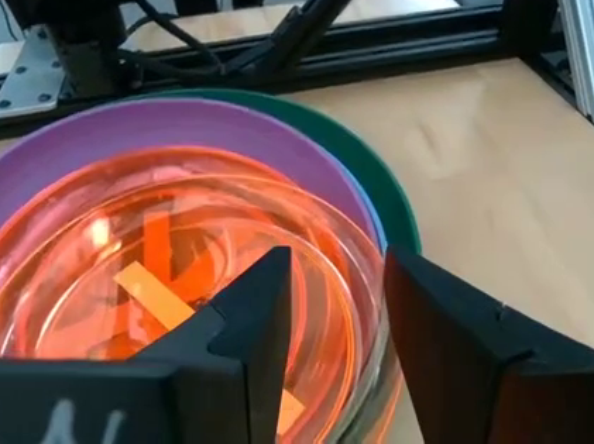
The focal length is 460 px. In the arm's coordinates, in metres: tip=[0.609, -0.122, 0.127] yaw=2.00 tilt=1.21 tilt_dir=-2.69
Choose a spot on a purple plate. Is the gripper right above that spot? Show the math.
Purple plate: at (52, 148)
Spot straight below the gripper: (340, 417)
Offset right in the image ≈ -0.135 m
Offset up in the image ≈ 0.116 m
Image right, in the arm's axes = (cos(yaw), sin(yaw)) = (cos(2.00), sin(2.00)) = (-0.416, 0.909)
Image up, in the arm's axes = (-sin(yaw), cos(yaw)) = (-0.909, -0.416)
Move = offset right × image right + offset up × image up = -0.135 × (-0.416, 0.909) + 0.116 × (-0.909, -0.416) = (-0.049, -0.171) m
Target = tip + move = (0.609, -0.122) + (-0.049, -0.171) = (0.560, -0.293) m
Length of the move = √((-0.049)² + (-0.171)²) = 0.178 m
Lined up (within 0.02 m)? 0.178 ≥ 0.02, so no
